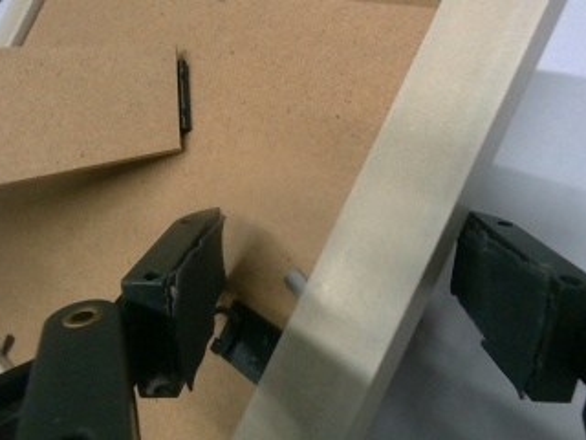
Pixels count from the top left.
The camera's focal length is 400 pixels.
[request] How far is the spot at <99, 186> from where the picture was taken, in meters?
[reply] 0.178 meters.
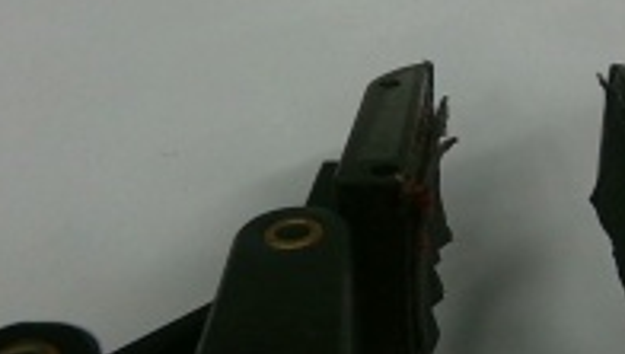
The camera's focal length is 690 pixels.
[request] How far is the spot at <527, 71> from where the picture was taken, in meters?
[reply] 0.150 meters.
